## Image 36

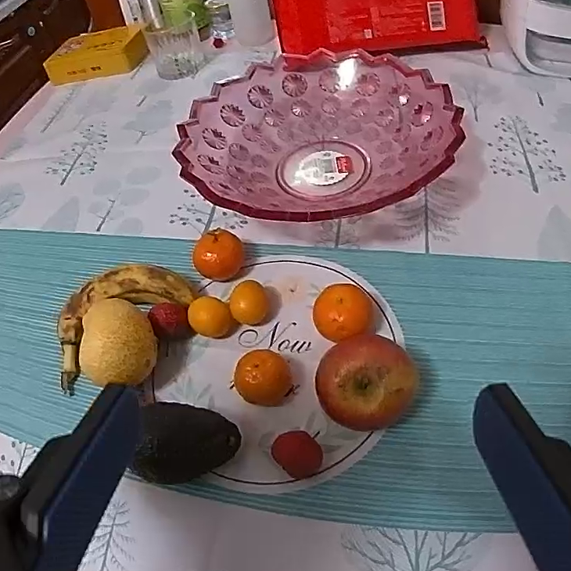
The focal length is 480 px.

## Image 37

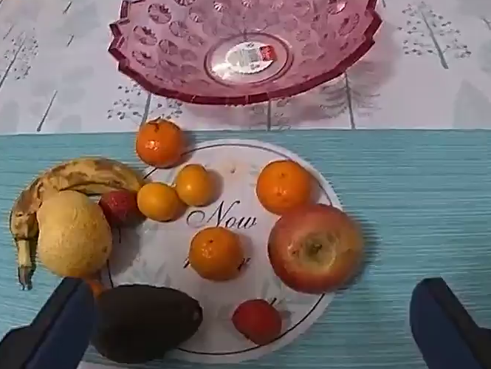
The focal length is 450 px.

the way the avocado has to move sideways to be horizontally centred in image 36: right.
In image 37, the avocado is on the left.
